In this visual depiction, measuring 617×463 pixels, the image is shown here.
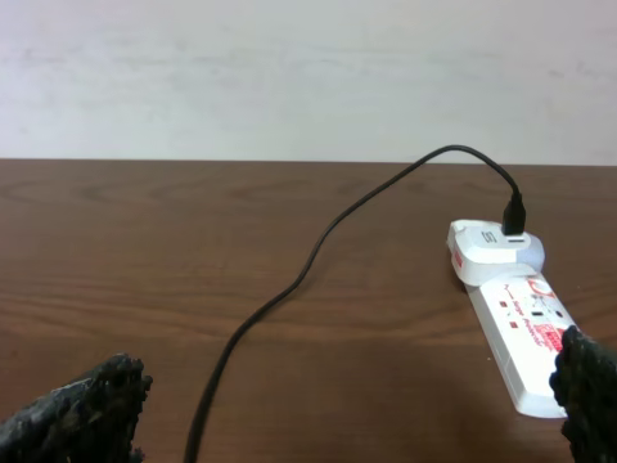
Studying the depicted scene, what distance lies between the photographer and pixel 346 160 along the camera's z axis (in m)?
0.612

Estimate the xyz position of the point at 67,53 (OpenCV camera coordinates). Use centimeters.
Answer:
(-31.4, -23.3, 56.0)

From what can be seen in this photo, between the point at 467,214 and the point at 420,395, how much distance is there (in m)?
0.265

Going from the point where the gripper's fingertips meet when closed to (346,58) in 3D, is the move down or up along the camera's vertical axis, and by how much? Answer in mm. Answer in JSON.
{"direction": "up", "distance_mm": 260}

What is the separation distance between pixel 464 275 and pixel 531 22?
37.2 centimetres

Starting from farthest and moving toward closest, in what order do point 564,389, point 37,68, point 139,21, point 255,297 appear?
point 37,68 > point 139,21 > point 255,297 > point 564,389

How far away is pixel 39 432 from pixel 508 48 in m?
0.602

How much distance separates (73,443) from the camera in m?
0.073

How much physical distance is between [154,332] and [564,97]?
22.66 inches

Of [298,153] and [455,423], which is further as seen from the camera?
[298,153]

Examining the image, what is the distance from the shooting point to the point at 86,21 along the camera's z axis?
0.539 meters

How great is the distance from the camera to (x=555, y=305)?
30.9 centimetres

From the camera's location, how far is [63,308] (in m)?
0.363

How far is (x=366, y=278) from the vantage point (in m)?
0.384

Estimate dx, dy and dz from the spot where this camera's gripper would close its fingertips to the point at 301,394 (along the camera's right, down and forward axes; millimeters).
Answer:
(-10, 75, 188)

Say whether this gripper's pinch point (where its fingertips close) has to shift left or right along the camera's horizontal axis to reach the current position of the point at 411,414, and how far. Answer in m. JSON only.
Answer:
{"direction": "right", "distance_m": 0.061}

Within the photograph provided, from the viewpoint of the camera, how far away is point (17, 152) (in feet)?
2.102

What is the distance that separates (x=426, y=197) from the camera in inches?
20.27

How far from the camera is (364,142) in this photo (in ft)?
1.954

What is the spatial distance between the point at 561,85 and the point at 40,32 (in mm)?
684

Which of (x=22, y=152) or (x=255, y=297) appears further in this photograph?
(x=22, y=152)

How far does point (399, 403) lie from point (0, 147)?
0.674m

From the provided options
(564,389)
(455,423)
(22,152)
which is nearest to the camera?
(564,389)

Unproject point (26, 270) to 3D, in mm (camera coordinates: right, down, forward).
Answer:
(-268, 37, 412)

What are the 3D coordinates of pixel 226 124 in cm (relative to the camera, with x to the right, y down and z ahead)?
(-11.4, -15.1, 59.5)

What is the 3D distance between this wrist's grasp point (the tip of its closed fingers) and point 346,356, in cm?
22.2

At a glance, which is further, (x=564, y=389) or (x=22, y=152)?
(x=22, y=152)
